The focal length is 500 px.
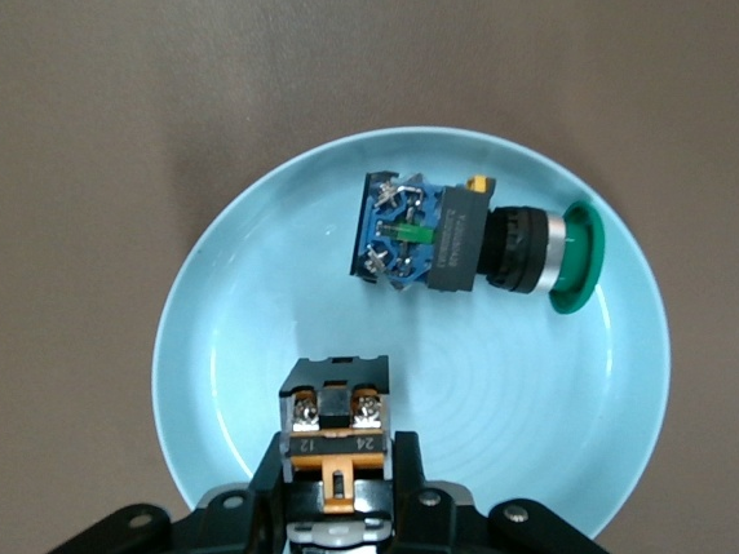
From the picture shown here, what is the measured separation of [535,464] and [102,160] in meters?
0.206

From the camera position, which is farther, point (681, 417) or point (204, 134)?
point (681, 417)

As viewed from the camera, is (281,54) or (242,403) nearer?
(281,54)

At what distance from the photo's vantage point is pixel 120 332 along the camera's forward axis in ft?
0.630

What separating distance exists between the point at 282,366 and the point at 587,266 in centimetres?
11.5

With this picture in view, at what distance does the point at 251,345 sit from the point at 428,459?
3.35 inches

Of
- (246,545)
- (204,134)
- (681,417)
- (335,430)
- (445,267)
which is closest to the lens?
(246,545)

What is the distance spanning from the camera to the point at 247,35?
17.3 cm

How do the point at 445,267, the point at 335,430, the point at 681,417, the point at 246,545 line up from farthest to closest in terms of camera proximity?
the point at 681,417, the point at 445,267, the point at 335,430, the point at 246,545

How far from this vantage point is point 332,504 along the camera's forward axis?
0.435ft

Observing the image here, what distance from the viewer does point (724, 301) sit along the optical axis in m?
0.199

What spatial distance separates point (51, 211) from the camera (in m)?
0.182

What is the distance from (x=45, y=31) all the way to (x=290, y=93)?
3.33 inches

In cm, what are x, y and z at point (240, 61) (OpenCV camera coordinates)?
(-4.5, -7.6, 17.4)

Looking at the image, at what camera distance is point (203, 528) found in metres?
0.108

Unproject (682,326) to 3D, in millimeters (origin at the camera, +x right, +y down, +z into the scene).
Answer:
(127, 20, 200)

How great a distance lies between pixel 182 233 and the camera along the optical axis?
18.5 cm

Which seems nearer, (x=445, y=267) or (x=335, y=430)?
(x=335, y=430)

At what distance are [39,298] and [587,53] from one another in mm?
222

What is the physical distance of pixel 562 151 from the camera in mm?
185

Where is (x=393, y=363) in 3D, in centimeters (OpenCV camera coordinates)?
(0.9, 3.4, 19.5)

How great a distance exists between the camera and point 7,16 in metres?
0.169

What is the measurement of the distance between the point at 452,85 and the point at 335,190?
5.7cm
